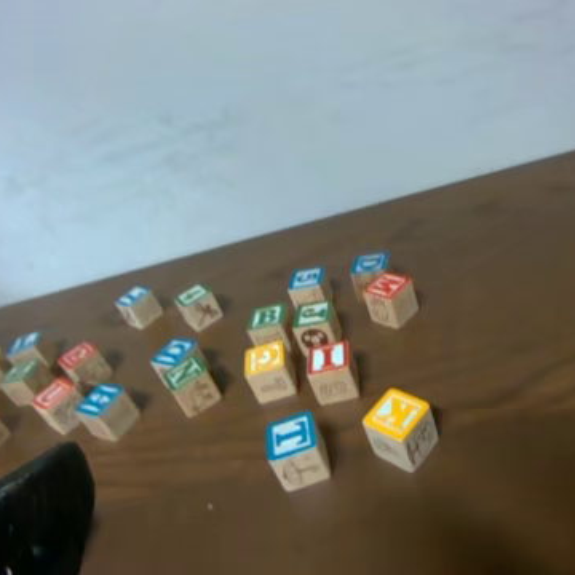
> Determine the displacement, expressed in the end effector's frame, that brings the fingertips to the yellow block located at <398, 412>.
3.6 centimetres to the right / 12.3 centimetres down / 17.4 centimetres forward
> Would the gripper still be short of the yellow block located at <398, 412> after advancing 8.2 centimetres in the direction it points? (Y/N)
Y
